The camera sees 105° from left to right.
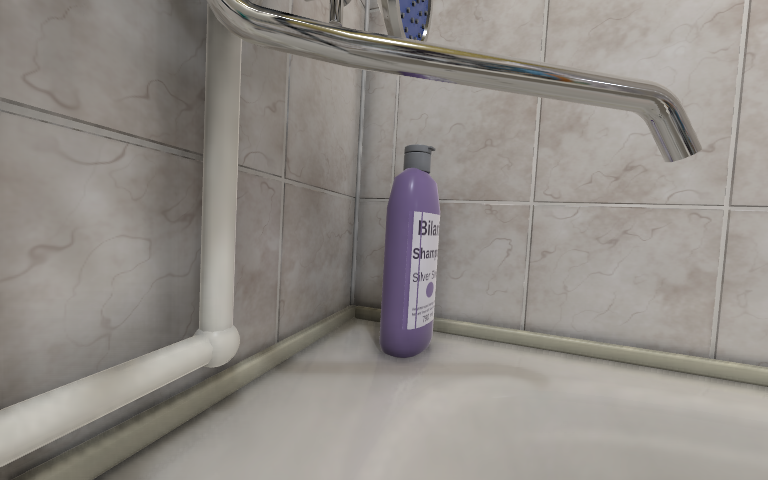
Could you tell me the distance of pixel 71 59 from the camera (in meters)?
0.152

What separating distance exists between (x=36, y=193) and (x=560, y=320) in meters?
0.490

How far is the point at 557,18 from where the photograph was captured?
38.8 centimetres

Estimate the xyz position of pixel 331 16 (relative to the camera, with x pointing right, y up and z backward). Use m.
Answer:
(-0.045, 0.190, -0.253)

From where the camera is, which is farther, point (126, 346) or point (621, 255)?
point (621, 255)

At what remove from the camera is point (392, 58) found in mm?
156

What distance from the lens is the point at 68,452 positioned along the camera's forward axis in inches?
6.20

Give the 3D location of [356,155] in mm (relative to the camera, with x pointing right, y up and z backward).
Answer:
(-44, 135, -476)

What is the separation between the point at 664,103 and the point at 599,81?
0.147 feet

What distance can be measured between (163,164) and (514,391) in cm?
36.3

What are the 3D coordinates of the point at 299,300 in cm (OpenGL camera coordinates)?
(-10.1, -7.2, -35.5)

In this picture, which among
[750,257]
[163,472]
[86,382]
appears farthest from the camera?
[750,257]

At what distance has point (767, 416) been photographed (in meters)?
0.274

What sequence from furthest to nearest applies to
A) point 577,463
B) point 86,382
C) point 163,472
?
1. point 577,463
2. point 163,472
3. point 86,382

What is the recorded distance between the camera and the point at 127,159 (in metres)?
0.179

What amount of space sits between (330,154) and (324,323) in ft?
0.740

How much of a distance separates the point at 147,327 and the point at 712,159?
1.871 feet

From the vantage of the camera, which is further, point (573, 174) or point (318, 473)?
point (573, 174)

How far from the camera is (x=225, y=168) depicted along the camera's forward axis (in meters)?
0.198

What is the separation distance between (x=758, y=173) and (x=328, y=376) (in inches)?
20.15

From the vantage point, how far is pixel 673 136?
0.181 meters

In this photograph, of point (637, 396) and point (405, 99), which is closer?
point (637, 396)

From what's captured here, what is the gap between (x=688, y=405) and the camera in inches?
11.35
